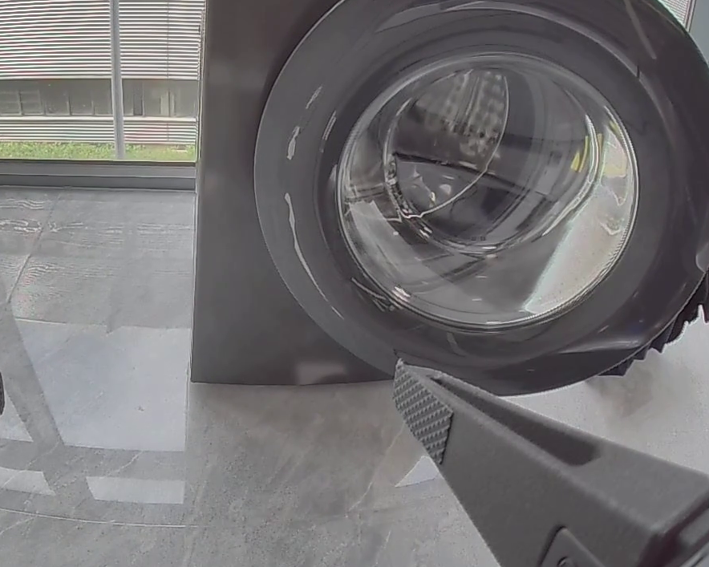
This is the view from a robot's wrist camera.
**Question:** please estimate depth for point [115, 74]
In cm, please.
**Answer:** 91.7 centimeters

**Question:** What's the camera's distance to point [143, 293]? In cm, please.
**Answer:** 82.2 centimeters

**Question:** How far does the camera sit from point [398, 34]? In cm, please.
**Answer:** 37.4 centimeters

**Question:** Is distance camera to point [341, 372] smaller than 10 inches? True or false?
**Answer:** false

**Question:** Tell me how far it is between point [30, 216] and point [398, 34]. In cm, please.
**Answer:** 104.3 centimeters

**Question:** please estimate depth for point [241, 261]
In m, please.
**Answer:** 0.533 meters

